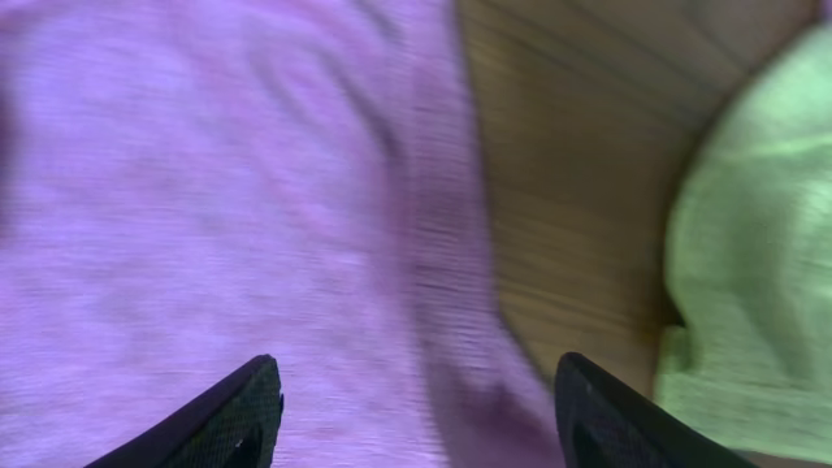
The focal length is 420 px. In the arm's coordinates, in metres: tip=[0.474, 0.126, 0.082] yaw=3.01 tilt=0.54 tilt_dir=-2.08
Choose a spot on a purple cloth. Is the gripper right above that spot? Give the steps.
Purple cloth: pixel (243, 213)
Where the gripper would land: (367, 327)
Error right in the picture ≈ -0.052 m
Error up in the picture ≈ 0.048 m
Picture right, in the arm's axes = (cos(yaw), sin(yaw)) = (cos(3.01), sin(3.01)) = (-0.991, 0.131)
Picture up, in the arm's axes = (-sin(yaw), cos(yaw)) = (-0.131, -0.991)
Move = error right * picture right + error up * picture up = -0.052 * (-0.991, 0.131) + 0.048 * (-0.131, -0.991) = (0.045, -0.054) m
New position = tip + move = (0.474, 0.126) + (0.045, -0.054) = (0.519, 0.072) m
Length of the move = sqrt(0.045^2 + (-0.054)^2) = 0.070 m
Lined up (within 0.02 m)? 0.070 >= 0.02, so no
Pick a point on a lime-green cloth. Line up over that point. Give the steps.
Lime-green cloth: pixel (744, 384)
Where the gripper would land: (367, 327)
Error right in the picture ≈ 0.173 m
Error up in the picture ≈ -0.028 m
Picture right, in the arm's axes = (cos(yaw), sin(yaw)) = (cos(3.01), sin(3.01)) = (-0.991, 0.131)
Picture up, in the arm's axes = (-sin(yaw), cos(yaw)) = (-0.131, -0.991)
Move = error right * picture right + error up * picture up = 0.173 * (-0.991, 0.131) + (-0.028) * (-0.131, -0.991) = (-0.168, 0.050) m
New position = tip + move = (0.474, 0.126) + (-0.168, 0.050) = (0.306, 0.176) m
Length of the move = sqrt((-0.168)^2 + 0.050^2) = 0.175 m
Lined up before moving (within 0.02 m)? 0.175 >= 0.02, so no
